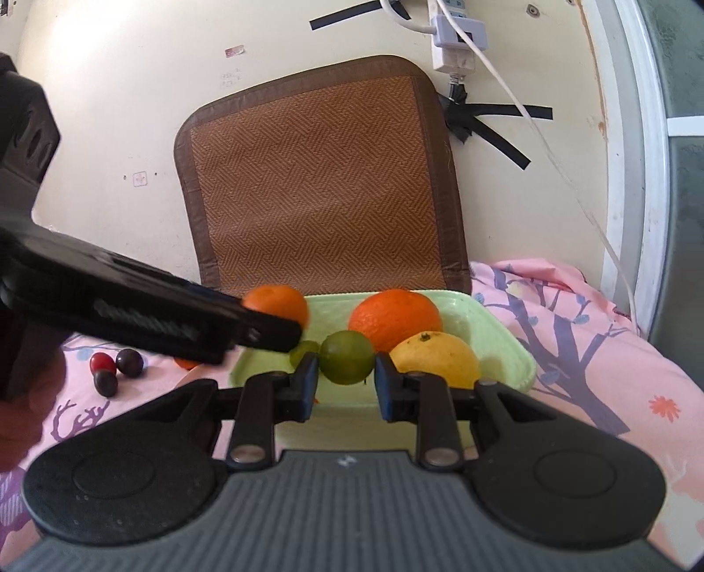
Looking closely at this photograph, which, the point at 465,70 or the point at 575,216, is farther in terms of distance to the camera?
the point at 575,216

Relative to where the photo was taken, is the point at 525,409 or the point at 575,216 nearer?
the point at 525,409

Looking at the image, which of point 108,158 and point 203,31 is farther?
point 108,158

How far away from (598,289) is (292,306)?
19.41 inches

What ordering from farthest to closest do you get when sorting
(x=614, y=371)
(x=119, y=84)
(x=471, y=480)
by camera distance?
(x=119, y=84) > (x=614, y=371) > (x=471, y=480)

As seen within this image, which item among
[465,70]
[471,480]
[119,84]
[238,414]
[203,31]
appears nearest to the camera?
[471,480]

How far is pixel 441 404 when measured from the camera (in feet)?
0.257

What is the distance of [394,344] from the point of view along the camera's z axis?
9.25 inches

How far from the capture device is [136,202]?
0.475 meters

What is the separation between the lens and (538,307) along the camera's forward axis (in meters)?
0.326

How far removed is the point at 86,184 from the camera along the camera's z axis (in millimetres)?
477

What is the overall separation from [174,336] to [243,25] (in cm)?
50.3

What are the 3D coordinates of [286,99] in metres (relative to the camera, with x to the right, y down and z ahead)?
(-0.077, -0.242, 0.383)

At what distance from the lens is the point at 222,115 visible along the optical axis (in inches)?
15.83

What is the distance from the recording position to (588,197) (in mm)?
376

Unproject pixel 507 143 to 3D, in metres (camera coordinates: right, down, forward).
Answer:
(0.220, -0.187, 0.376)

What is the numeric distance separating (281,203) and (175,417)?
0.385m

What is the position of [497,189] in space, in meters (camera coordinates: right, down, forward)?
(0.208, -0.125, 0.399)

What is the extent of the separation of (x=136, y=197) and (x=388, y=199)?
42.3 centimetres

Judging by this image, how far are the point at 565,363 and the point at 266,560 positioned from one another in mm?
285

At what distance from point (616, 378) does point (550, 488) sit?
0.801ft

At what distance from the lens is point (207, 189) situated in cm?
44.1

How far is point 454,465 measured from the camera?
5.3cm
